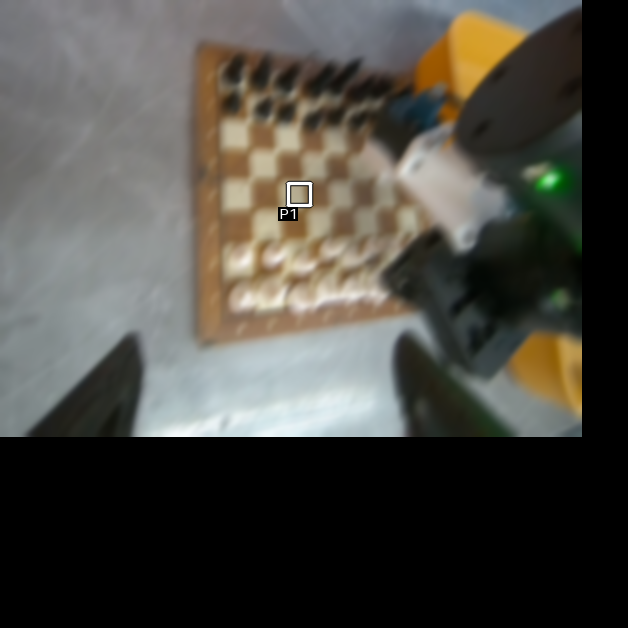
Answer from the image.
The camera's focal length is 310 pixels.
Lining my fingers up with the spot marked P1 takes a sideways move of 0.03 metres right.
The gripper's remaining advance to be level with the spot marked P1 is 0.18 metres.
